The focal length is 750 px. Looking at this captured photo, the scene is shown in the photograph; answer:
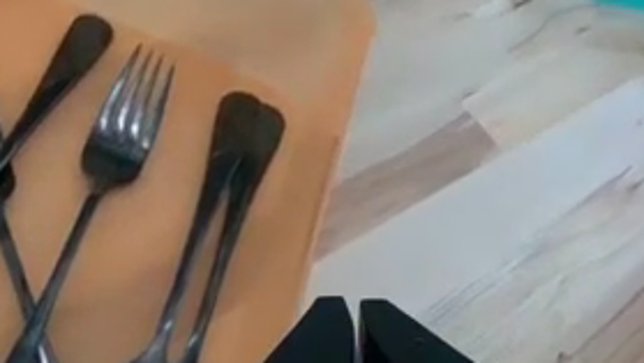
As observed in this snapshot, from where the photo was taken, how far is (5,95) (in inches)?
12.36

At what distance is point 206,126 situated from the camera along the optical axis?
13.59 inches

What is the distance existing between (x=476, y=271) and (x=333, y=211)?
74 millimetres

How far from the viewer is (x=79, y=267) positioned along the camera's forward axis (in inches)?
11.26

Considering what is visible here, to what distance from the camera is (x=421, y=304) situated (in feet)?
1.098

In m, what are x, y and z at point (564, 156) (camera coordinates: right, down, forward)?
(0.135, -0.014, 0.425)

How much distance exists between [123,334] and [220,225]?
0.063 m

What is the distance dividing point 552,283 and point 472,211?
0.052 m

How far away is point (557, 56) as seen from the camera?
1.559ft

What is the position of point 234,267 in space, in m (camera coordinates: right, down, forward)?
(-0.037, 0.036, 0.309)

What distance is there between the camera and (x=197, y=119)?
34.5 centimetres

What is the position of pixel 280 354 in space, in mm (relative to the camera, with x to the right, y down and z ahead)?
(-5, 19, 83)

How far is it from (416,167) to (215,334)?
0.142 meters

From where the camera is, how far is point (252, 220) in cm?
32.5

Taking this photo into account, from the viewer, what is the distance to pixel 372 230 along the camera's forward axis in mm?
347

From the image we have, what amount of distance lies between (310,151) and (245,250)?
5.7cm

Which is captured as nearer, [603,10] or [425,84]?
[425,84]

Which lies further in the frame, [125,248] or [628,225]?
[628,225]

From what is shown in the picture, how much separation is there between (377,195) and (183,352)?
126mm

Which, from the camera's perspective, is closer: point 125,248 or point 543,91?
point 125,248

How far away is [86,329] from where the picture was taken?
275mm

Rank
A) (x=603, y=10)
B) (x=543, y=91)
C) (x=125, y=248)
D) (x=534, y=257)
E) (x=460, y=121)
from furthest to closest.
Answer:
(x=603, y=10)
(x=543, y=91)
(x=460, y=121)
(x=534, y=257)
(x=125, y=248)

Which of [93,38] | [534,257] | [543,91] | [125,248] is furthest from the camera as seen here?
[543,91]
